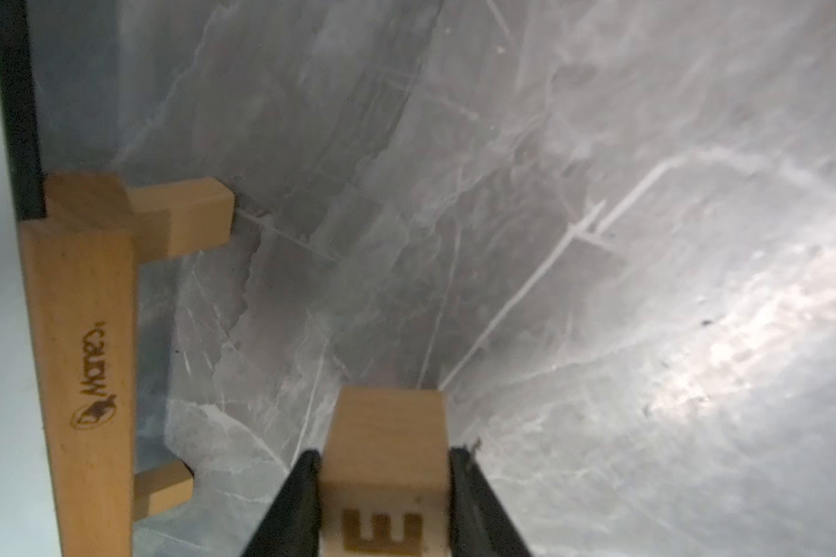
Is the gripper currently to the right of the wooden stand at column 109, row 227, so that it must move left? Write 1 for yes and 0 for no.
1
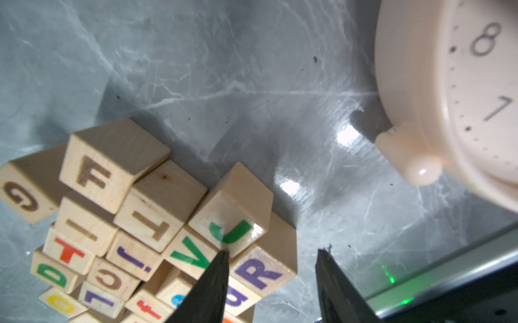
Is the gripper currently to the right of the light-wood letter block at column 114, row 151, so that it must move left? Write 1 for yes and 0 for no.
1
